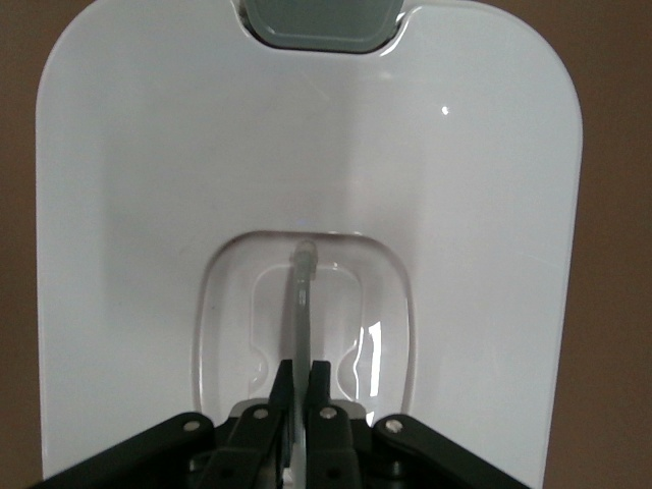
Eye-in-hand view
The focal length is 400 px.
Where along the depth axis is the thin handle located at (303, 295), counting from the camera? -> 16.7 cm
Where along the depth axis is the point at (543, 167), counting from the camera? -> 16.1 cm
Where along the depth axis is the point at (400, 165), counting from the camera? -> 16.4 cm
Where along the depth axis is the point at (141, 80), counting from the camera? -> 15.9 cm
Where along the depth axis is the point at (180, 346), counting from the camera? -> 17.5 cm
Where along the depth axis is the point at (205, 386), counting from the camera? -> 17.8 cm
